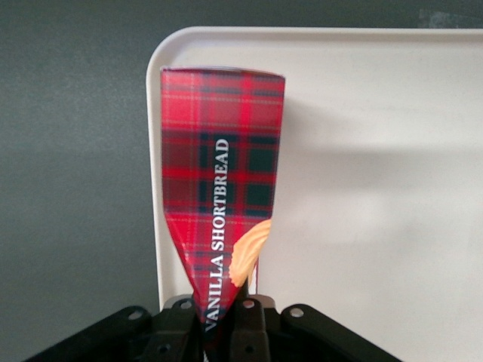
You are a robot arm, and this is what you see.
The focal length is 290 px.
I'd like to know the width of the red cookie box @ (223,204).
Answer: 3.9 centimeters
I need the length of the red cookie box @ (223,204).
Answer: 8.9 centimeters
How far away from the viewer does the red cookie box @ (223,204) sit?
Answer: 10.5 centimeters
